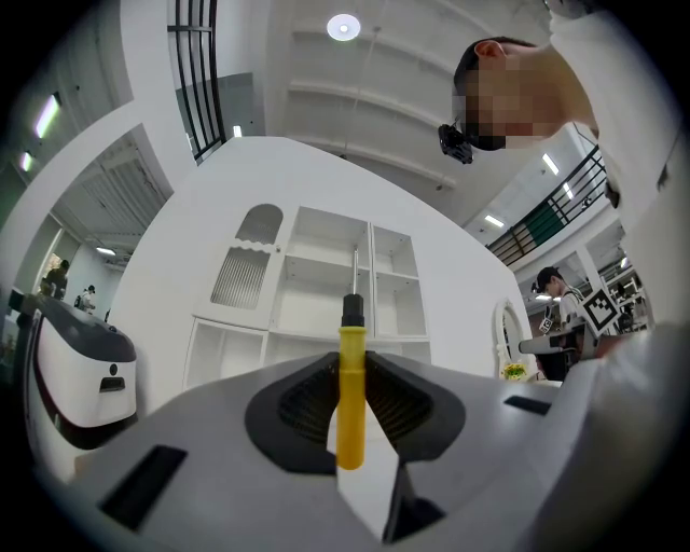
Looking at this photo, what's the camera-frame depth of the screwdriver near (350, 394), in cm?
10.0 centimeters.

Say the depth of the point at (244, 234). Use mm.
638 millimeters.

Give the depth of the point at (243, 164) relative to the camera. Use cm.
133.9 centimeters.

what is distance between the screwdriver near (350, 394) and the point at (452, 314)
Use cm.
123.5 centimeters.

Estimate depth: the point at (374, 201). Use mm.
1441 millimeters.

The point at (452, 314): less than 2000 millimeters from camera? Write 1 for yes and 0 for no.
1

